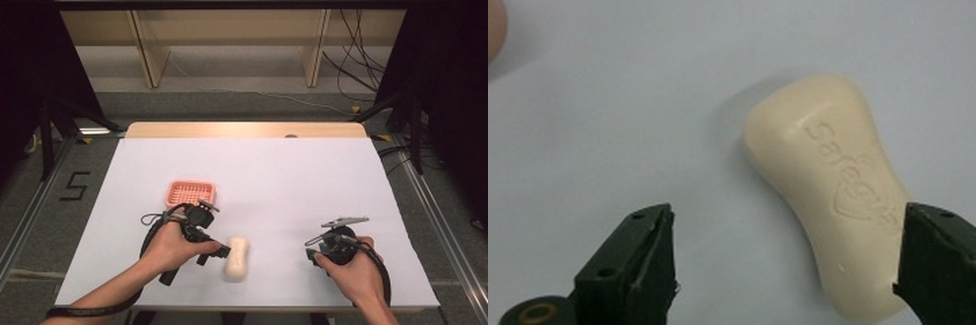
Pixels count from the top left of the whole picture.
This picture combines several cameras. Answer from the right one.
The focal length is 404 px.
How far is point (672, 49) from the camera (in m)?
0.163
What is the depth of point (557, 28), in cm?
15.4
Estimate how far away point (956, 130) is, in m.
0.190
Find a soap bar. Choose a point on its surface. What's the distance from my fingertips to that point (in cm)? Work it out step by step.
Where the fingertips would meet: at (789, 229), depth ≈ 11.4 cm
Soap bar: at (835, 188), depth ≈ 14.3 cm
Forward = object depth − fingertip depth = 14.3 − 11.4 = 2.9 cm
Right of the fingertips ≈ 1.9 cm
Down from the fingertips ≈ -1.3 cm
Distance = √(forward² + right² + down²) = √(2.9² + 1.9² + (-1.3)²) = 3.7 cm
